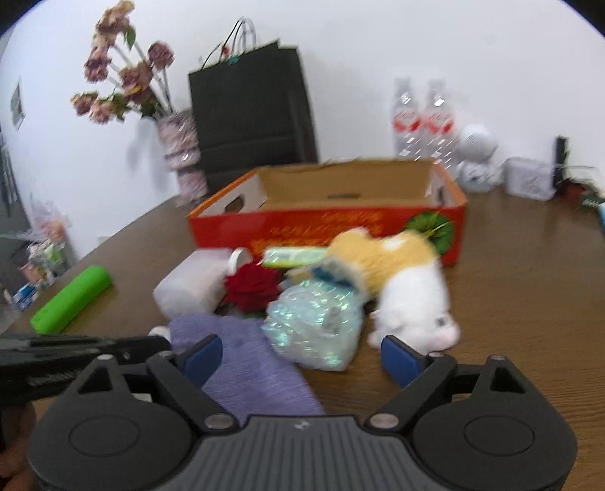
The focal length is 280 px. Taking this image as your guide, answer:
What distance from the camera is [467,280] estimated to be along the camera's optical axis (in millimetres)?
253

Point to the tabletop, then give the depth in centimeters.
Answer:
(529, 301), 20.6 centimeters

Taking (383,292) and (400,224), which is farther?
(400,224)

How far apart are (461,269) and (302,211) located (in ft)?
0.601

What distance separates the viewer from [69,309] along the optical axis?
12.20 inches

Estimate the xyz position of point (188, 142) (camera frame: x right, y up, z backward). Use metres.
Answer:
(-0.273, 0.319, -0.596)

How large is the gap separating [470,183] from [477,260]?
0.944ft

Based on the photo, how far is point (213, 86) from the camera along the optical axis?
0.494 m

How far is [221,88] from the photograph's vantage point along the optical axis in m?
0.491

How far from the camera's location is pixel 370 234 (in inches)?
11.05

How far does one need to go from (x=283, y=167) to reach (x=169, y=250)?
25.2 centimetres

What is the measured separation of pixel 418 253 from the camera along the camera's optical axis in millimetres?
210

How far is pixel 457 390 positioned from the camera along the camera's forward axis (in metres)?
0.079

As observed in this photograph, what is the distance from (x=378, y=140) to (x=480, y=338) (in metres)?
0.497

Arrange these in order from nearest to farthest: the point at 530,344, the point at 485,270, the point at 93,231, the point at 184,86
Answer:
the point at 530,344 → the point at 485,270 → the point at 184,86 → the point at 93,231

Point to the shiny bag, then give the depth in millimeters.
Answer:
[314,325], 187 millimeters

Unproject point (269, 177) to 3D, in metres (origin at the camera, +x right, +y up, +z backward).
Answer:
(-0.059, 0.182, -0.512)

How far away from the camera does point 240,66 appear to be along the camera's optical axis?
1.486ft

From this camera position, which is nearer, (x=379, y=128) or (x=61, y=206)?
(x=379, y=128)
